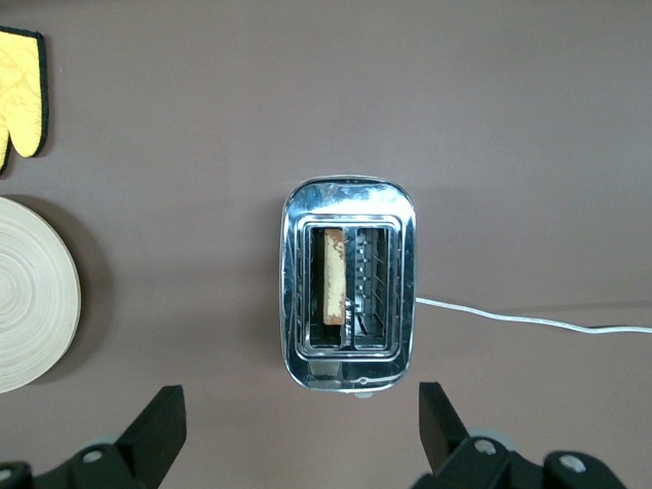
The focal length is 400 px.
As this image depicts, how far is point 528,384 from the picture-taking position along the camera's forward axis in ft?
2.117

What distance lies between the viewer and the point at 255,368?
64.0 centimetres

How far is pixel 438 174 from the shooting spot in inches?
24.34

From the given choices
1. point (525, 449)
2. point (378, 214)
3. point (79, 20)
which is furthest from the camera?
point (525, 449)

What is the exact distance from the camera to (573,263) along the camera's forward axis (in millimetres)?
630

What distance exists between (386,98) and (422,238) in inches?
8.84

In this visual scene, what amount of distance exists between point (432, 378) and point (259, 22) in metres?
0.621

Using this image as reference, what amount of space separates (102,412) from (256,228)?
1.297ft

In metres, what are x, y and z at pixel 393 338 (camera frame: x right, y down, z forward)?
(0.078, 0.109, 0.458)

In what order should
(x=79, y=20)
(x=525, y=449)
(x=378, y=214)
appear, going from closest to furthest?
(x=378, y=214) → (x=79, y=20) → (x=525, y=449)

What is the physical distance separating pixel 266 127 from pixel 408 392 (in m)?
0.479

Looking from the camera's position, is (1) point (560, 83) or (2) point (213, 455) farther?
(2) point (213, 455)

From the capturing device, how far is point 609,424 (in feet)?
2.138

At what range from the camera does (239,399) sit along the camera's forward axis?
0.644m

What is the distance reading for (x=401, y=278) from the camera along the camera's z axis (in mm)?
448

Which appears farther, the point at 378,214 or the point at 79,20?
the point at 79,20

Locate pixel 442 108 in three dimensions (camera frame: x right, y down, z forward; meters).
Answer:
(0.179, -0.210, 0.611)

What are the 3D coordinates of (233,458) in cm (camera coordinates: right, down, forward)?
(-15.3, 35.4, 65.1)

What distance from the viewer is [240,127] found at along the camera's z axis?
0.611m

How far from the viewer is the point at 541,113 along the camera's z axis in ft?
2.009

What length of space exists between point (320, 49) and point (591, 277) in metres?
0.561

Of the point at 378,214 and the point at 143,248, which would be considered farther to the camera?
the point at 143,248

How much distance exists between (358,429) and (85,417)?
1.469ft
